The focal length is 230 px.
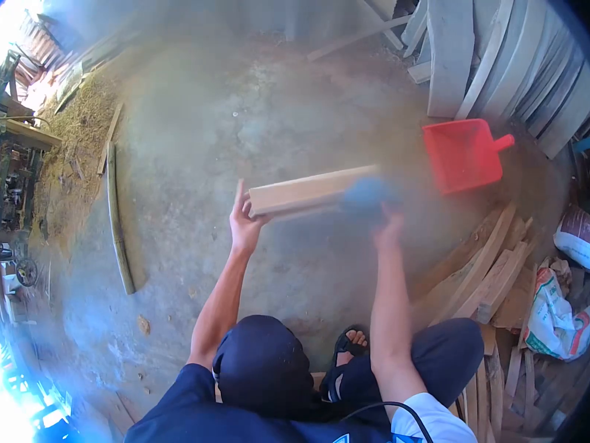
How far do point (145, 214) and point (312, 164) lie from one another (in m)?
0.623

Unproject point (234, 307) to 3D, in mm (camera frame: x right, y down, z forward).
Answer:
(-125, 180, 442)

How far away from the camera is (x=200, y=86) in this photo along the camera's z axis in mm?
731

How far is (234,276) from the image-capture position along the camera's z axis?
0.454 metres

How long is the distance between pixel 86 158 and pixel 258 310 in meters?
1.022

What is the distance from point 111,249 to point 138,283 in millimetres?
209

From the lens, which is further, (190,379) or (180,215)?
(180,215)

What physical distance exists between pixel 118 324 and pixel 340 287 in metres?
0.918

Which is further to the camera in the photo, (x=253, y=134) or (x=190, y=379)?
(x=253, y=134)

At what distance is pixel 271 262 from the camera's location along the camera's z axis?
0.685m

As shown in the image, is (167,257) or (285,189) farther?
(167,257)

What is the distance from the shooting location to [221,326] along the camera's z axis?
399mm

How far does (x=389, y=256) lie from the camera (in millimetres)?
449

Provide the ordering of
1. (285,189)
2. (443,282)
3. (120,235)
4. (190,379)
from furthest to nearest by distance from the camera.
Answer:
1. (120,235)
2. (443,282)
3. (285,189)
4. (190,379)

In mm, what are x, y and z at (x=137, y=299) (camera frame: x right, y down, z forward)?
(-607, 305, 690)

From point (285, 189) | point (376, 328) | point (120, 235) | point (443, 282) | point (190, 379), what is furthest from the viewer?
point (120, 235)

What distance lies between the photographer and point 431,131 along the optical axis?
67.8cm

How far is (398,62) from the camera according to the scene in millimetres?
701

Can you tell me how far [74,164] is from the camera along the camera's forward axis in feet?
2.199

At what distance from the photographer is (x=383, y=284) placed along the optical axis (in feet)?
1.429

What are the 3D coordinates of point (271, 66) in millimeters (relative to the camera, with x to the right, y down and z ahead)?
(-80, -602, 730)

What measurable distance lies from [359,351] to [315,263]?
311 mm

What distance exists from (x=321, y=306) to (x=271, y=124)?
2.011ft
